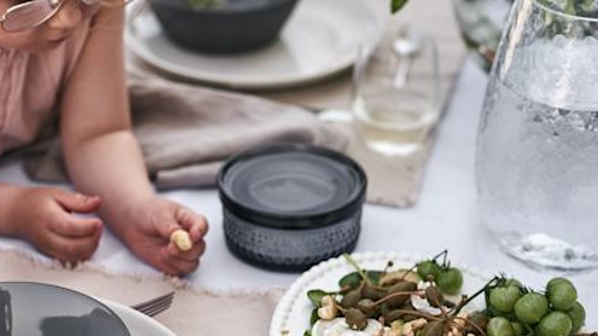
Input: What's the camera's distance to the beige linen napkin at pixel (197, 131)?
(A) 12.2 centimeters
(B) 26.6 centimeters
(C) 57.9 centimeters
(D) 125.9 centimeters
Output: D
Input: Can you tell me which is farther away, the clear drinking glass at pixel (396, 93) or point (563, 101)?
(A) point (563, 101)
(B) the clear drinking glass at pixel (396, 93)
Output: B
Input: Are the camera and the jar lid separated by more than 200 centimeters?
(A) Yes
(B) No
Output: B
